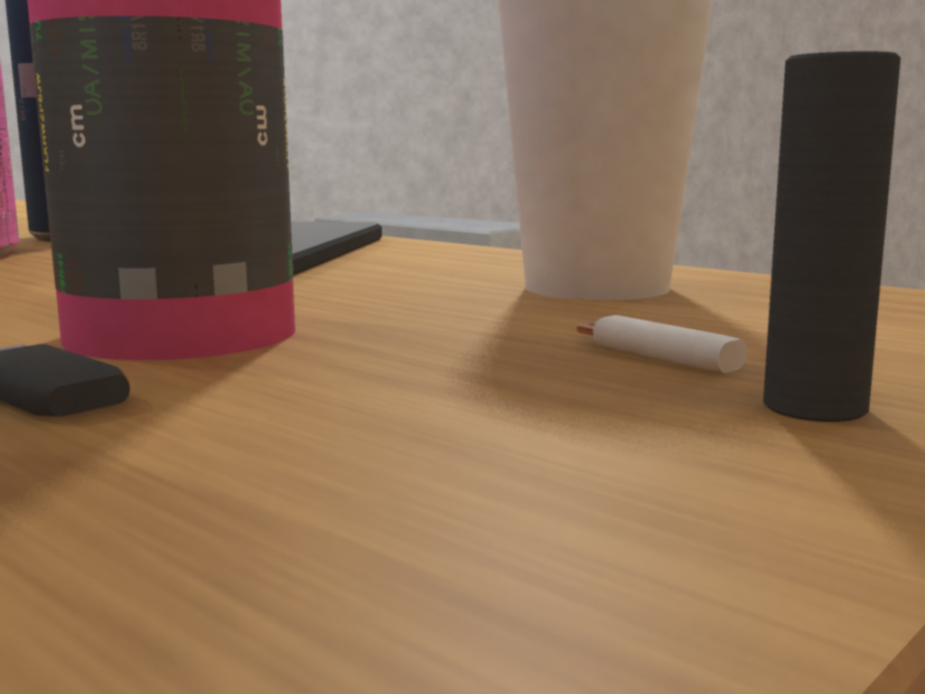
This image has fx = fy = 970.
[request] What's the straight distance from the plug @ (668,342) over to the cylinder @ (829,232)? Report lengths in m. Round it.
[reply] roughly 0.06 meters
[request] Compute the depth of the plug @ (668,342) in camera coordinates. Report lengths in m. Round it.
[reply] roughly 0.23 meters
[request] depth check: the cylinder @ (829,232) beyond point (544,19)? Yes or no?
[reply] no
